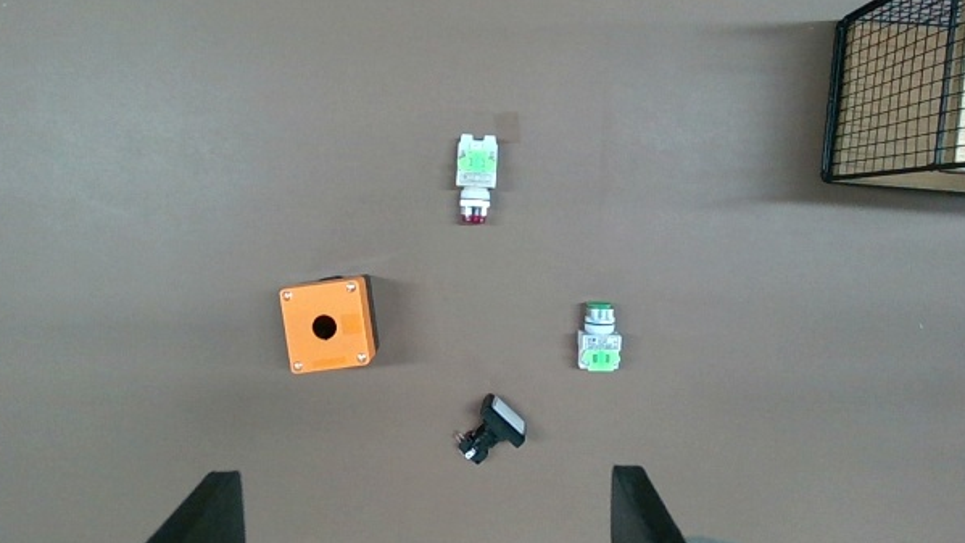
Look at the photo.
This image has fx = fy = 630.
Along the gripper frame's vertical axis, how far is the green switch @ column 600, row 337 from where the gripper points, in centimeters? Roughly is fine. 6 cm down.
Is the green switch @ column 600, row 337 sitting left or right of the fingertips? Right.
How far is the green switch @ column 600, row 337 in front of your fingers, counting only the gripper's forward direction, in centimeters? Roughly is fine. 42 cm.
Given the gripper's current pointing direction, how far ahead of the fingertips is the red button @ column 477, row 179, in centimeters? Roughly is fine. 43 cm.
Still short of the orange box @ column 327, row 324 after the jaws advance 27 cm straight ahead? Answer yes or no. Yes.
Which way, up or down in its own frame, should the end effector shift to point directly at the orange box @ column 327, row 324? Down.
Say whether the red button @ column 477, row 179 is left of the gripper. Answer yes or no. No.
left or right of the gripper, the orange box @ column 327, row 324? Left.
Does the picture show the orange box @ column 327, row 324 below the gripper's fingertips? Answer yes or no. No.
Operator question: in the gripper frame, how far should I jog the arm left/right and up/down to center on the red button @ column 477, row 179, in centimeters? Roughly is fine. 2 cm right and 9 cm up.
